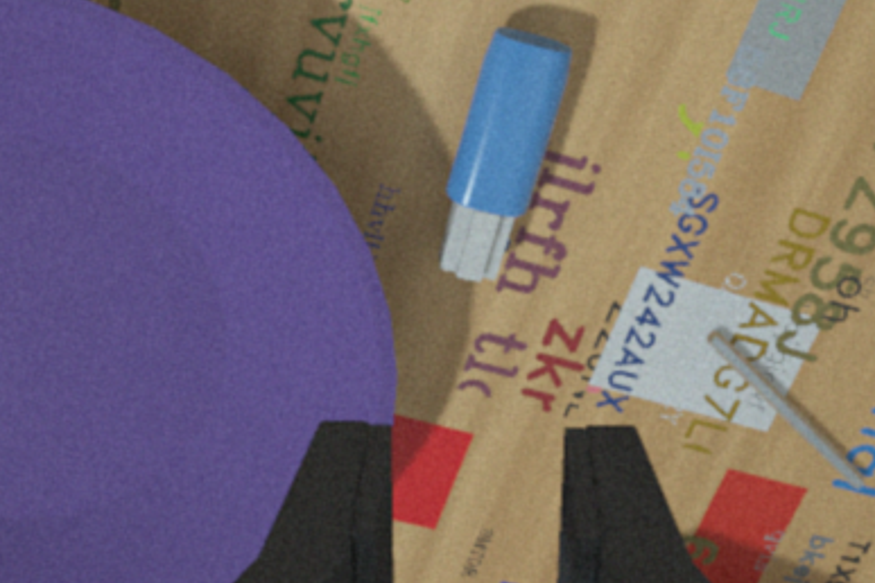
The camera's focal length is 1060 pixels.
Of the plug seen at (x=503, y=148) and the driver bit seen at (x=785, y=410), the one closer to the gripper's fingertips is the plug.
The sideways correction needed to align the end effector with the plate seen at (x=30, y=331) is 9.2 cm left.
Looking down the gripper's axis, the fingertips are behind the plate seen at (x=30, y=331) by 10.8 cm.
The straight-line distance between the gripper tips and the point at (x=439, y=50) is 12.0 cm.
